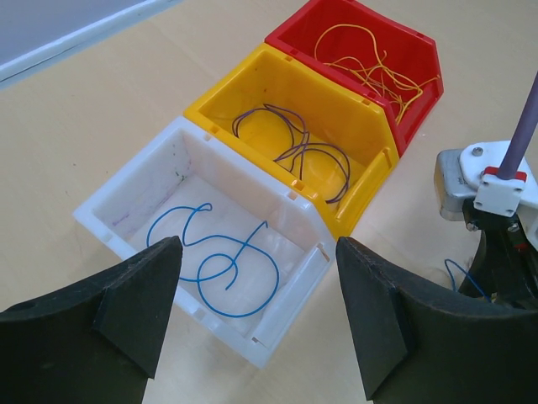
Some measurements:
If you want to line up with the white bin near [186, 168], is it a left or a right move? Hmm, left.
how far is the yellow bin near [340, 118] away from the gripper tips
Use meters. approx 0.219 meters
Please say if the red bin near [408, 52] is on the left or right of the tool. The red bin near [408, 52]? right.
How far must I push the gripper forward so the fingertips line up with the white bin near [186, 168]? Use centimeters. About 15.4 centimeters.
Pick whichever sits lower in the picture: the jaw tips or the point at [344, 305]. The point at [344, 305] is lower in the picture.
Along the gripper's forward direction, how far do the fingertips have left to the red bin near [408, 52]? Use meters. The red bin near [408, 52] is 0.278 meters ahead.
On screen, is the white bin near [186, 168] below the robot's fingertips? No.
